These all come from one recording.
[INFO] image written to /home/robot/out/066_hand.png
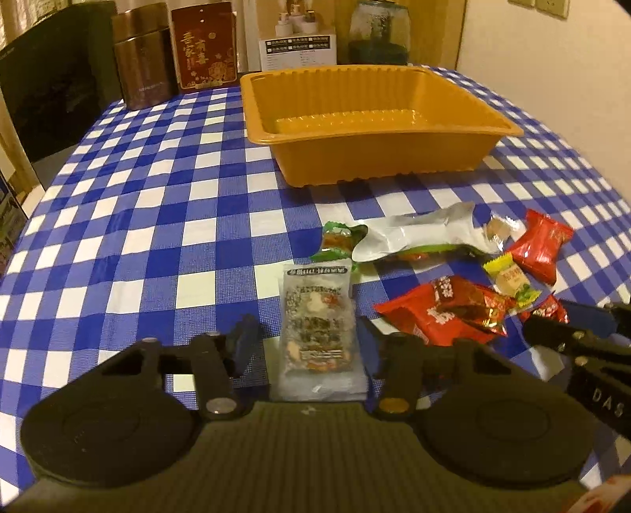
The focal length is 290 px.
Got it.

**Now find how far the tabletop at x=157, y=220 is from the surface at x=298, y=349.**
17.3 centimeters

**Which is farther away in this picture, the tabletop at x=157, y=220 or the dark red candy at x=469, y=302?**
the tabletop

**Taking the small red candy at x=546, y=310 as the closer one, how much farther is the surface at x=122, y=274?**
4.6 centimeters

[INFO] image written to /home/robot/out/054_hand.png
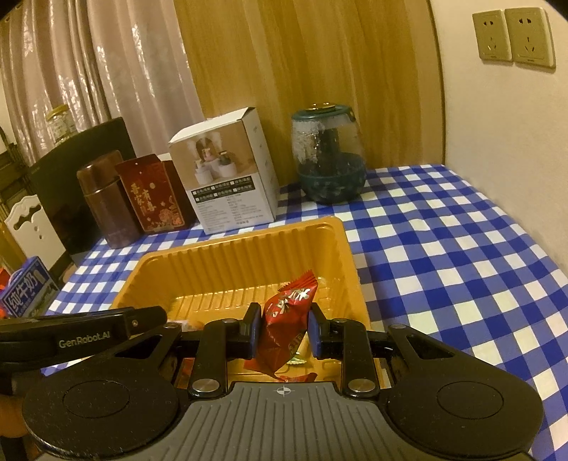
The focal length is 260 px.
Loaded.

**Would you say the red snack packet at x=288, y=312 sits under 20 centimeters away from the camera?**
yes

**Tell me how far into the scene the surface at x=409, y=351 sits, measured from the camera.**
6.9 centimeters

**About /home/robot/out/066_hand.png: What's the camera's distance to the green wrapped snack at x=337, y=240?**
20.0 centimeters

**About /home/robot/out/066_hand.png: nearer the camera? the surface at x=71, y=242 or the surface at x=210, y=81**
the surface at x=71, y=242

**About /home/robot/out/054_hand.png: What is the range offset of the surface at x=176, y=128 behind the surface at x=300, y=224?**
98.2 centimeters

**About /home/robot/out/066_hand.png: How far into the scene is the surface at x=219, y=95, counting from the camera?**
44.0 centimeters

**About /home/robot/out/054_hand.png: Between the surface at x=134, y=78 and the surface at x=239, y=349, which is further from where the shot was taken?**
the surface at x=134, y=78

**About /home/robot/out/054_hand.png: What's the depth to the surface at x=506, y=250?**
26.9 centimeters

